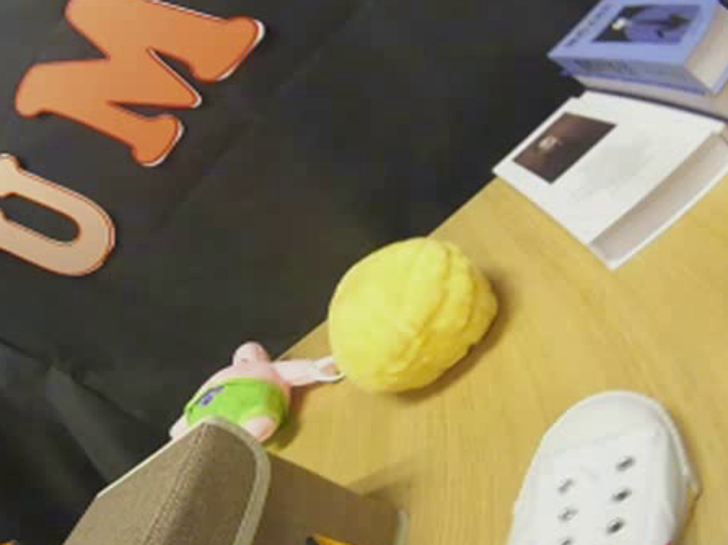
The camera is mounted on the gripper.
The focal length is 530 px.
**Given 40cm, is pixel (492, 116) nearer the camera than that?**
Nope.

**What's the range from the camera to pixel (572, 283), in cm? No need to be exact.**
40cm.

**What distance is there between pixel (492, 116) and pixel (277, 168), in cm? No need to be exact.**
34cm.

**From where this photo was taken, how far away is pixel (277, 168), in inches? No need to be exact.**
32in.

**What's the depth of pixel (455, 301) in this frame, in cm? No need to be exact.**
41cm.

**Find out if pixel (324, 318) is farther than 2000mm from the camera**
Nope.

